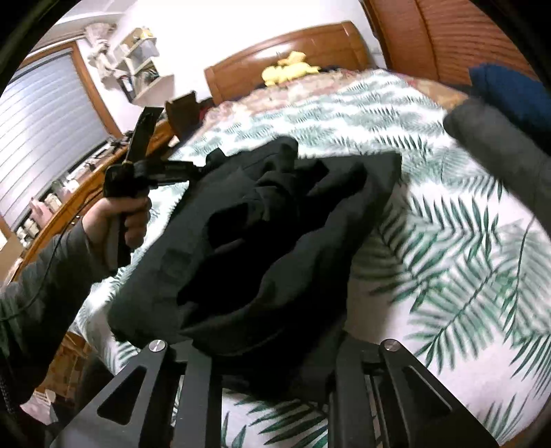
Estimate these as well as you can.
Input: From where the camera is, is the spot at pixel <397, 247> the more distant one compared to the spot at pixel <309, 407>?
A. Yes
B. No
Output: A
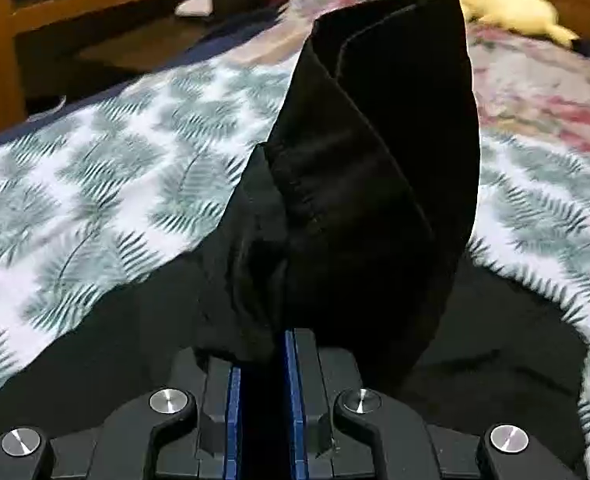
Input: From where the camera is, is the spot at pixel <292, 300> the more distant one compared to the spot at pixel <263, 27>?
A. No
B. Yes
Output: A
